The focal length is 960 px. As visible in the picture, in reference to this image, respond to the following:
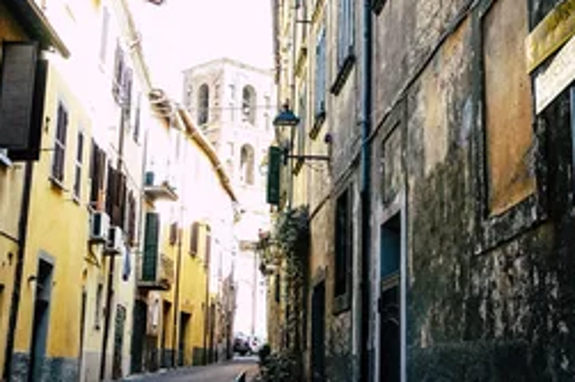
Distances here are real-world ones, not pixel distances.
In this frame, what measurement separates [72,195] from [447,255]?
13272 millimetres

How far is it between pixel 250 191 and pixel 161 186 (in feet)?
114

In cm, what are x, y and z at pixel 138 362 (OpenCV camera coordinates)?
(-480, 558, 3266)

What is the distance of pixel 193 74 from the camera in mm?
68750

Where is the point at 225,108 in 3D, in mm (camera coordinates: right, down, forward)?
(-3822, -5205, 60976)

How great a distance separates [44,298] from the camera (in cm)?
1735

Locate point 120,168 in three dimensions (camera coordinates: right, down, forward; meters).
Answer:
(-4.00, -0.58, 23.87)

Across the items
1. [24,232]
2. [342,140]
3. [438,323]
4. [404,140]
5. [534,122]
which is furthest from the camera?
[24,232]

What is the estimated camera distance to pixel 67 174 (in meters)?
18.2

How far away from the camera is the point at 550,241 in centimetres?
462

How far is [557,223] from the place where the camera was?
4.54 meters

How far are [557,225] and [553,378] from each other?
2.38 ft

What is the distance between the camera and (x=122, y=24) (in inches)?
907

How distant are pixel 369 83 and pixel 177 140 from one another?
2614 centimetres

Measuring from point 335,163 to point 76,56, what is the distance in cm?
739

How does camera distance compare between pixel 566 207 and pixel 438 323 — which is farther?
pixel 438 323

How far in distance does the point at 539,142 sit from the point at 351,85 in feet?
22.4

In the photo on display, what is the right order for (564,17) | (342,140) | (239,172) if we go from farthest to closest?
(239,172) → (342,140) → (564,17)

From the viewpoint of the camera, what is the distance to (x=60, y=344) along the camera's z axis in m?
18.4

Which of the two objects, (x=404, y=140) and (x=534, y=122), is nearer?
(x=534, y=122)

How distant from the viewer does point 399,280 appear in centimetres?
824

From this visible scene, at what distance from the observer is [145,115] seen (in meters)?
28.5
